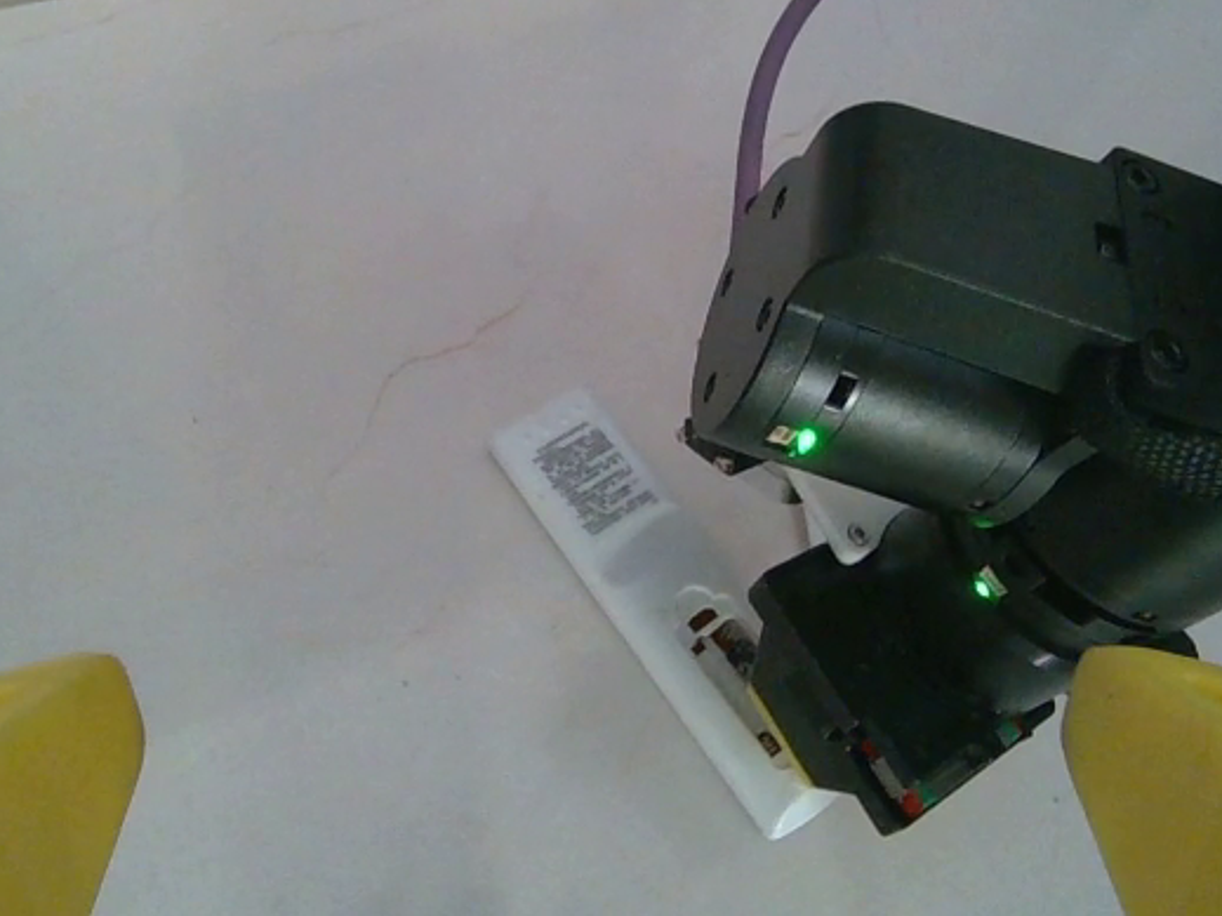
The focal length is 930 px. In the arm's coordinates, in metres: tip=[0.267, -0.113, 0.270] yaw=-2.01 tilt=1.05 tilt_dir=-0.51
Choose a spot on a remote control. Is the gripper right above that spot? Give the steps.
Remote control: at (620, 545)
Spot straight below the gripper: (510, 891)
Error right in the picture ~ 0.038 m
Error up in the picture ~ 0.117 m
Picture right, in the arm's axes = (cos(yaw), sin(yaw)) = (cos(-2.01), sin(-2.01)) = (-0.425, -0.905)
Picture up, in the arm's axes = (-sin(yaw), cos(yaw)) = (0.905, -0.425)
Move = error right * picture right + error up * picture up = 0.038 * (-0.425, -0.905) + 0.117 * (0.905, -0.425) = (0.090, -0.084) m
New position = tip + move = (0.267, -0.113) + (0.090, -0.084) = (0.357, -0.197) m
Length of the move = sqrt(0.090**2 + (-0.084)**2) = 0.123 m
Lined up (within 0.02 m)? 0.123 >= 0.02, so no
